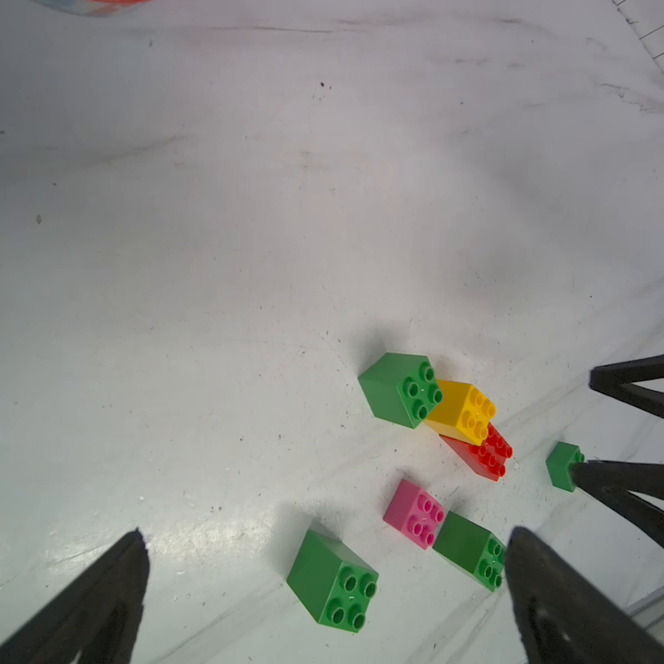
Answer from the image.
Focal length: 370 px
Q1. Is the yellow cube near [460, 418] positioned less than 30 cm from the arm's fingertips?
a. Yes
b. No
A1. a. Yes

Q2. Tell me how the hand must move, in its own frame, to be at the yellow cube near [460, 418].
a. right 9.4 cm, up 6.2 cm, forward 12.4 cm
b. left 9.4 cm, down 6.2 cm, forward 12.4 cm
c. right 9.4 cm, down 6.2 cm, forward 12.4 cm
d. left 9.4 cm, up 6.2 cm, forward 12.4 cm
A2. c. right 9.4 cm, down 6.2 cm, forward 12.4 cm

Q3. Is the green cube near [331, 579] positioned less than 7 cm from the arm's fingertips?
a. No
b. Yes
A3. a. No

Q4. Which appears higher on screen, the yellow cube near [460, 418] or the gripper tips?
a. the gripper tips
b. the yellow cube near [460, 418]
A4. b. the yellow cube near [460, 418]

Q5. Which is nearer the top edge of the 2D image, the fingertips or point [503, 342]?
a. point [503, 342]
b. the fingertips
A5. a. point [503, 342]

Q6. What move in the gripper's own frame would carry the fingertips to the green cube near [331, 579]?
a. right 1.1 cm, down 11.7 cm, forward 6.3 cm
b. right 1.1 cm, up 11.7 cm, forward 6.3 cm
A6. a. right 1.1 cm, down 11.7 cm, forward 6.3 cm

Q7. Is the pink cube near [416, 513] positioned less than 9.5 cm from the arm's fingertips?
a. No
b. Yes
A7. a. No

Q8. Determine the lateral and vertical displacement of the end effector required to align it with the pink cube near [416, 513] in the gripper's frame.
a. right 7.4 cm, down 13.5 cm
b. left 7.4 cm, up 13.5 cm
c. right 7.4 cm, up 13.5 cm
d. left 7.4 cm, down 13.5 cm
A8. a. right 7.4 cm, down 13.5 cm

